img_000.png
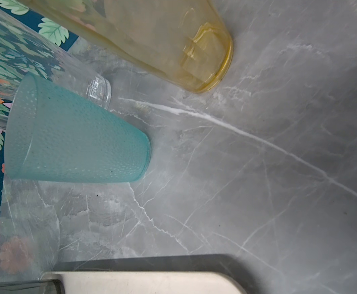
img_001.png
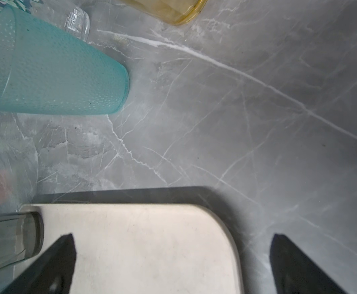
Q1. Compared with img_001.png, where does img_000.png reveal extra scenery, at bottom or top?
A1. top

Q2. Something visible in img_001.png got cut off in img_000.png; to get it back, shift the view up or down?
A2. down

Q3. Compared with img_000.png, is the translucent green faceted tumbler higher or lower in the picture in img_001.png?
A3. higher

